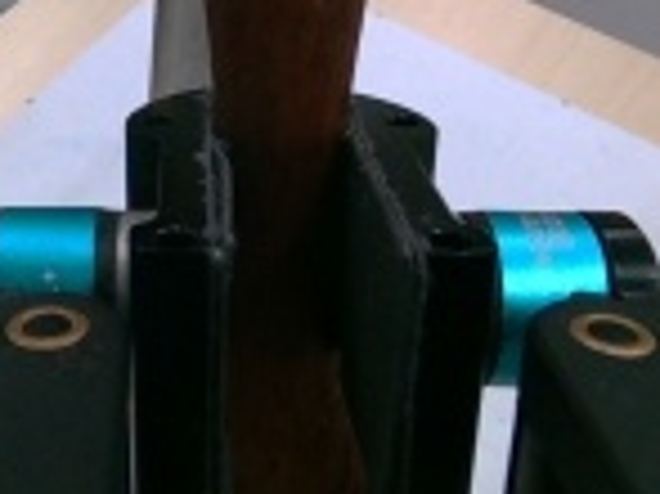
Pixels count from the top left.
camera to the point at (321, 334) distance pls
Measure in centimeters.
Its depth is about 10.5 centimeters.
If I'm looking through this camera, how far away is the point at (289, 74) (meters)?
Roughly 0.092 meters from the viewpoint.
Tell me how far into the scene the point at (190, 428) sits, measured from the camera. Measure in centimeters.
8.1 centimeters or so.
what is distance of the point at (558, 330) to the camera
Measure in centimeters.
About 7.4 centimeters.
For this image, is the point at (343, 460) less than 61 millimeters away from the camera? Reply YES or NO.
NO
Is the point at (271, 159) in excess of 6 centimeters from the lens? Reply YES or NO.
YES
